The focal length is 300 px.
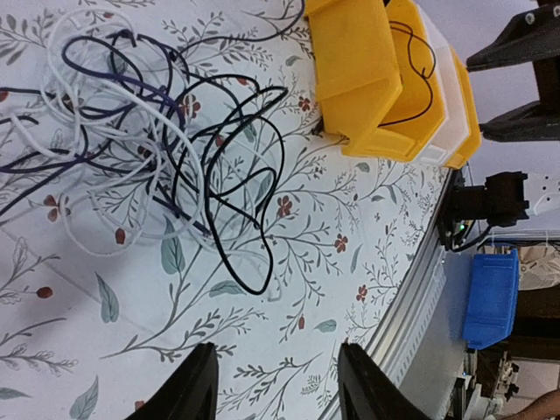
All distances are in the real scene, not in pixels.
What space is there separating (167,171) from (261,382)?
0.158 m

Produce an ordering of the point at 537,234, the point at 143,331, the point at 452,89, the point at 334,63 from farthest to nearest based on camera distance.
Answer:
the point at 537,234 → the point at 452,89 → the point at 334,63 → the point at 143,331

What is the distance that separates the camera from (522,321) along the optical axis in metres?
2.543

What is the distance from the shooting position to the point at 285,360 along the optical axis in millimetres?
207

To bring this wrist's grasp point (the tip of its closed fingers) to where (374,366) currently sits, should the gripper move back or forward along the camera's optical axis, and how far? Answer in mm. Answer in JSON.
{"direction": "back", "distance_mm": 18}

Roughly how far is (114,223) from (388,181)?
0.282m

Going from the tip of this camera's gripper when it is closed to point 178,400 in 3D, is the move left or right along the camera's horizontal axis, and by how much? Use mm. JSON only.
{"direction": "left", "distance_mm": 25}

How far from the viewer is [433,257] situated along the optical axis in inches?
16.44

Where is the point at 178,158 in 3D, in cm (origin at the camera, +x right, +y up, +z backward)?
(-5.6, 2.7, -16.2)

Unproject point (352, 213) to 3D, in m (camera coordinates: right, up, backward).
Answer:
(0.069, -0.007, -0.270)

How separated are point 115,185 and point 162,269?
5.1 centimetres

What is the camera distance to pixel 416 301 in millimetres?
365

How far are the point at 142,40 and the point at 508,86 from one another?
0.675 m

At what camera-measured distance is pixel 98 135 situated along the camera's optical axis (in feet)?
0.430

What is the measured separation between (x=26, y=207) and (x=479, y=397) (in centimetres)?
118.5

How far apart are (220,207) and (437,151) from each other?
29.2cm

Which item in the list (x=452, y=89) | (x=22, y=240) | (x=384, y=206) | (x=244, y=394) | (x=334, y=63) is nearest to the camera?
(x=22, y=240)

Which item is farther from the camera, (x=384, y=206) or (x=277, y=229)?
(x=384, y=206)

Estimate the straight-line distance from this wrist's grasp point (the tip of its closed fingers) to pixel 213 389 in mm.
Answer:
27

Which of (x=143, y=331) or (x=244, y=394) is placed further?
(x=244, y=394)

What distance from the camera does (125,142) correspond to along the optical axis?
14.1cm

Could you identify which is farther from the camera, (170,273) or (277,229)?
(277,229)

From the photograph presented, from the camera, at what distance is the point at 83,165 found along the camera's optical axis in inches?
4.94

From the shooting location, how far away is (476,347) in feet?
1.711

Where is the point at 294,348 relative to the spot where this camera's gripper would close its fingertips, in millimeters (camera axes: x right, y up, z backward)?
(13, -59, -119)

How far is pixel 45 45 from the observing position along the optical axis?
108 millimetres

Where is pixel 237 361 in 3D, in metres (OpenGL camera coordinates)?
(-0.026, -0.104, -0.179)
